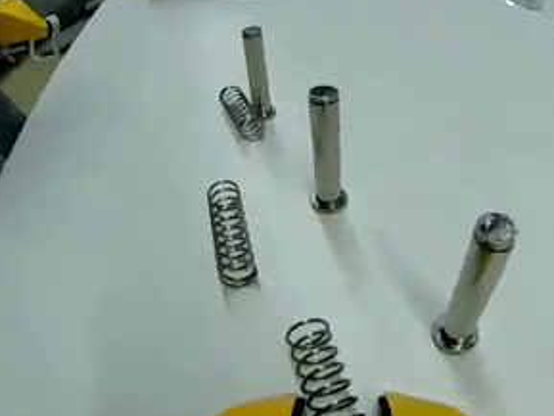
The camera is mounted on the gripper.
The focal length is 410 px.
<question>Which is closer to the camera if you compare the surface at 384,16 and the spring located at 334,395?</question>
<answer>The spring located at 334,395</answer>
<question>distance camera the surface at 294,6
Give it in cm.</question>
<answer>43.3 centimetres</answer>
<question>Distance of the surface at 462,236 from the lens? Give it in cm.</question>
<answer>16.2 centimetres</answer>
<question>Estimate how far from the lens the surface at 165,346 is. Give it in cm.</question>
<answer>14.5 centimetres</answer>
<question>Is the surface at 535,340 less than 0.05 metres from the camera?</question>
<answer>No</answer>
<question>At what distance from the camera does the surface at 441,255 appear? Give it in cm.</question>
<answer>15.7 centimetres</answer>
